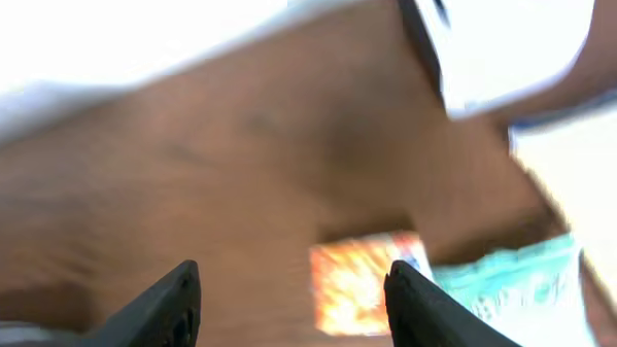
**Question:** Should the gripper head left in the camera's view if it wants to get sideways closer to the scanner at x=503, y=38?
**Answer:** No.

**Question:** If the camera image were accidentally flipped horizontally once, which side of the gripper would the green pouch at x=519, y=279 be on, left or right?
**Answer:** Left.

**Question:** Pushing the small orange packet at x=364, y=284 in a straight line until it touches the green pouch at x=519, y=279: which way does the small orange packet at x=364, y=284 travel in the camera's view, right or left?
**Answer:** Right.

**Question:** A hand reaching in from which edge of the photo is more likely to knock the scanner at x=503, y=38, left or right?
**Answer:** Right.

